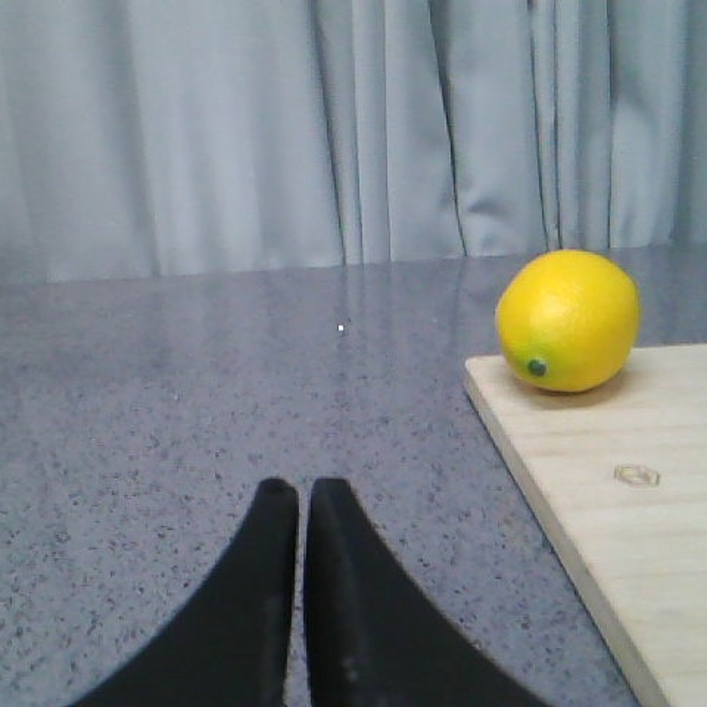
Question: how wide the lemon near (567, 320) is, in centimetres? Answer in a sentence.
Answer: The lemon near (567, 320) is roughly 7 cm across.

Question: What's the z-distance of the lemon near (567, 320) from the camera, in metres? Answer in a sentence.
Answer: Along the camera's viewing axis, the lemon near (567, 320) is 0.34 m out.

